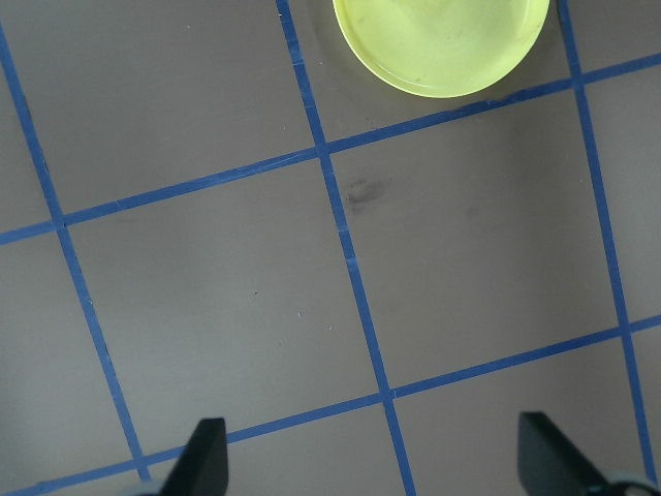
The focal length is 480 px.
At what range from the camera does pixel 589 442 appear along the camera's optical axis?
1.559ft

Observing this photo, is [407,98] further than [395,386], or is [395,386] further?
[395,386]

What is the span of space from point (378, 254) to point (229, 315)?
0.149 metres

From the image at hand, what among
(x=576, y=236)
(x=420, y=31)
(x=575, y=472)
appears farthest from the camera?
(x=576, y=236)

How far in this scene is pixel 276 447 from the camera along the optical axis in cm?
46.2

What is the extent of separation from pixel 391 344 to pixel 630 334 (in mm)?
233

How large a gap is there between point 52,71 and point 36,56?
0.018 m

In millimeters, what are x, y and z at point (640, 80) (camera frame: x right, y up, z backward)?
(278, 152, -431)

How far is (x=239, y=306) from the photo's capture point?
1.453ft

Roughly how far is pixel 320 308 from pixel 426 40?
256mm

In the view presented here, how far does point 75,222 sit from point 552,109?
441mm

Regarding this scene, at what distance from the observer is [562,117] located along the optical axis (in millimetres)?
433

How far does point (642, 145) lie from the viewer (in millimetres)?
439

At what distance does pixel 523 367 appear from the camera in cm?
46.2

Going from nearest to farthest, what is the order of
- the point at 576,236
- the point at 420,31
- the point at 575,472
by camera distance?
the point at 575,472 < the point at 420,31 < the point at 576,236

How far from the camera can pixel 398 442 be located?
0.466 metres

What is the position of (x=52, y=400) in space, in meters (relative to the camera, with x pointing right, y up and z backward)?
(-0.265, -0.144, -0.447)

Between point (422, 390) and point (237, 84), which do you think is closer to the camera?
point (237, 84)

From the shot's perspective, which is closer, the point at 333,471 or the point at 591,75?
the point at 591,75

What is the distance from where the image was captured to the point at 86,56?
41.0cm

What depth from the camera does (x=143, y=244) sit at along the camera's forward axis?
1.417 ft

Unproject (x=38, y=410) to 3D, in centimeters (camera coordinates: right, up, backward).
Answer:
(-27.9, -15.4, -44.8)

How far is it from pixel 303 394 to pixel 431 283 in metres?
0.161
